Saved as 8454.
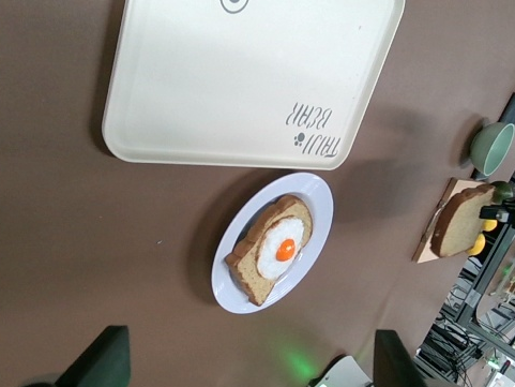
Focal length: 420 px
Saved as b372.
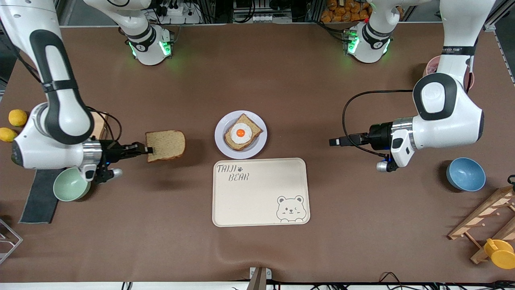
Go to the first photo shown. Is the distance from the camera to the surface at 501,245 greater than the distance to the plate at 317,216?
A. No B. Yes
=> B
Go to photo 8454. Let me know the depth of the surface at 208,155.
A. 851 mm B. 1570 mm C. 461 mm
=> C
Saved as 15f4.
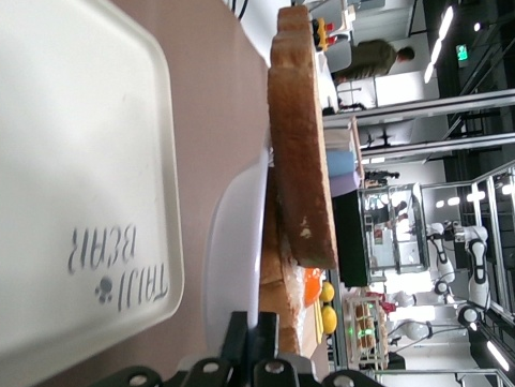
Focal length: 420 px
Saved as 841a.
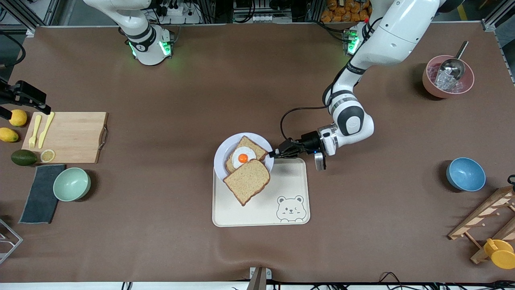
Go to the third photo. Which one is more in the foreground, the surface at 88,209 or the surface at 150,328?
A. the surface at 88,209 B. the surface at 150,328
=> A
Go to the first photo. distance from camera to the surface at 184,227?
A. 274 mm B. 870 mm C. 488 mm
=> C
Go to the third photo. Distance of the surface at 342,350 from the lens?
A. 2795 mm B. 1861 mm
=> B
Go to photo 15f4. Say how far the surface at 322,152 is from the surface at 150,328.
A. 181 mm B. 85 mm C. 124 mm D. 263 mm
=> D
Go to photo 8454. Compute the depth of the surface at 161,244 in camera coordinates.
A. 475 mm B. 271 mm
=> A
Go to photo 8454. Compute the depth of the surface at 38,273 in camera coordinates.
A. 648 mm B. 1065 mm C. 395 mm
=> C
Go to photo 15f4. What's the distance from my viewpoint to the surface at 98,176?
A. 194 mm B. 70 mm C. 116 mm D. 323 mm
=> D
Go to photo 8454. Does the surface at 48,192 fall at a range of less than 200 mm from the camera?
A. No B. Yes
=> A
